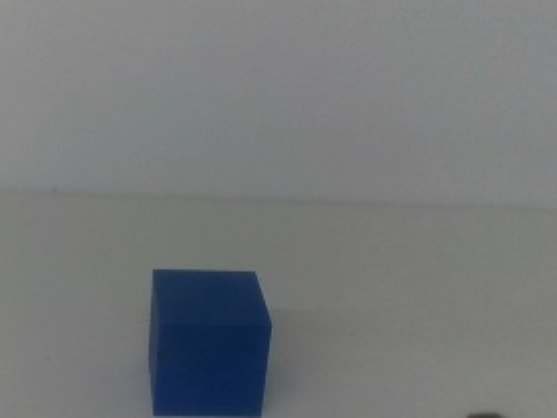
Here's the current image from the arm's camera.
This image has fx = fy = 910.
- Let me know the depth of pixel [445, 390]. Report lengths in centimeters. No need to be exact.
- 45 cm
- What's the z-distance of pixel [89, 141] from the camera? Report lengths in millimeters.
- 605 mm
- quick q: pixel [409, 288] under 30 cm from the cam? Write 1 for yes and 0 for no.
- 0
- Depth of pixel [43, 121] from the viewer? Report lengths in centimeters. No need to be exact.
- 59 cm
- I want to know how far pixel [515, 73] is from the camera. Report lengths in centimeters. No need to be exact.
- 63 cm
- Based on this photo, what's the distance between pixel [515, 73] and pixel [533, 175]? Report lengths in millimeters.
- 77 mm
